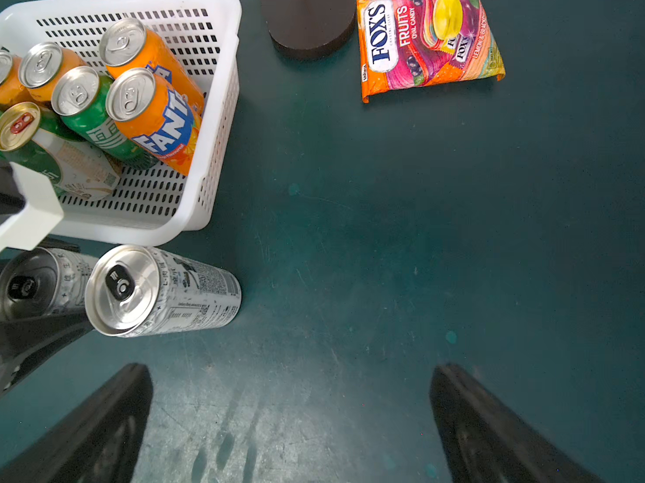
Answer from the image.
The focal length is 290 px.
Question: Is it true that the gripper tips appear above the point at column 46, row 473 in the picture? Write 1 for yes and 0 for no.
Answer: 1.

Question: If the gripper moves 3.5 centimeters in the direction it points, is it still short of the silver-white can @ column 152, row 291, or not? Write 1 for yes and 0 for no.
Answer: 1

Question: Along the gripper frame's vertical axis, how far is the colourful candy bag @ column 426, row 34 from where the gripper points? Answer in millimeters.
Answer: It's 111 millimeters up in the gripper's frame.

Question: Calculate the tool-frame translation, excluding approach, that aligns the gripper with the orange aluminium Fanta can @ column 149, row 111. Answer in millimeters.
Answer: Go 127 millimeters left and 48 millimeters up.

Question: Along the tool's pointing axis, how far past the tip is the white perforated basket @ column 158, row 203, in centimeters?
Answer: 28.0 centimeters from the fingertips.

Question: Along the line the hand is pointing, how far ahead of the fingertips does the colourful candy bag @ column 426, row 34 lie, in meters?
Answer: Roughly 0.330 meters.

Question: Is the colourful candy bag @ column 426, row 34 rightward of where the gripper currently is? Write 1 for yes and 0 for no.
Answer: 1

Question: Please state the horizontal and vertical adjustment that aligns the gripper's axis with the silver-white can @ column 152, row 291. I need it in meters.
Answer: You'd move 0.086 meters left and 0.037 meters down.

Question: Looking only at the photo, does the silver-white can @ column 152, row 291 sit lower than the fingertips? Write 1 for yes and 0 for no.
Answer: 0.

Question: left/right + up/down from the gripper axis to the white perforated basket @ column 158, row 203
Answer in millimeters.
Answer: You'd move 165 millimeters left and 68 millimeters down.

